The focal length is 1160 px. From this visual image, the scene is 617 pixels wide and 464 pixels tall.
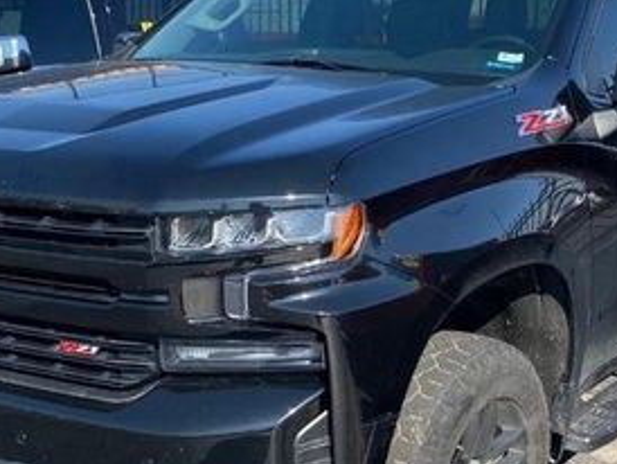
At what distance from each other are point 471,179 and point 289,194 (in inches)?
24.4

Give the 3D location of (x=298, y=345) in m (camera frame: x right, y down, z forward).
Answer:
(-0.02, 0.25, 2.54)

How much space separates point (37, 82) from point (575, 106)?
1652 millimetres

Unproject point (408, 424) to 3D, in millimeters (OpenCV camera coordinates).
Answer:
(241, 464, 2785)

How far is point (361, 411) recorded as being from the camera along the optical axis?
102 inches

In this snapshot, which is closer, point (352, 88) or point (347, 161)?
point (347, 161)

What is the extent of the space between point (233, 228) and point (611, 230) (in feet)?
5.05

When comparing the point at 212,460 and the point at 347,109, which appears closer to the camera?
the point at 212,460

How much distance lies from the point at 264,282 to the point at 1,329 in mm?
723

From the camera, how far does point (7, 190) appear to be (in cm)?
271

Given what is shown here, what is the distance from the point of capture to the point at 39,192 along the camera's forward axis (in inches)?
105

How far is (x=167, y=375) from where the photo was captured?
8.49 feet

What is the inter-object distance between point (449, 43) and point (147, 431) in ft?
5.91

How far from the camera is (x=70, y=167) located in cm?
268

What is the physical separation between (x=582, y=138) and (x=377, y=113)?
2.62ft

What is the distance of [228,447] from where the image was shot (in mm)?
2489

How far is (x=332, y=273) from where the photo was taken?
2.58 meters

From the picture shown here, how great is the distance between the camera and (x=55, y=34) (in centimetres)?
627

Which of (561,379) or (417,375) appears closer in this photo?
(417,375)

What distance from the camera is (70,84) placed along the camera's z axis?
11.7ft

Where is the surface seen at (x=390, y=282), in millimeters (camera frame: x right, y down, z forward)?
(188, 117, 2664)
